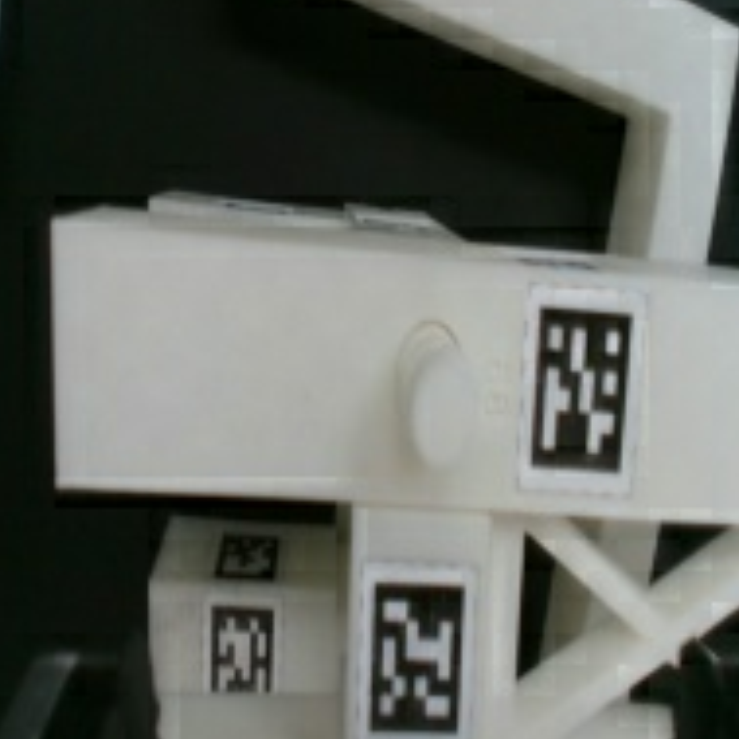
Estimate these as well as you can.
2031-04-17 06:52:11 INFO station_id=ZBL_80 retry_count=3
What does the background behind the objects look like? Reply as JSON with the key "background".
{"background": "plain and very dark, almost black"}
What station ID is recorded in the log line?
The station ID is ZBL_80.
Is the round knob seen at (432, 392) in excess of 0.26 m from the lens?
no
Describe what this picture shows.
It shows a close-up of off-white parts, including a long beam with a rounded peg and crossed struts below it, with black-and-white coded tags stuck on them, against a dark background.
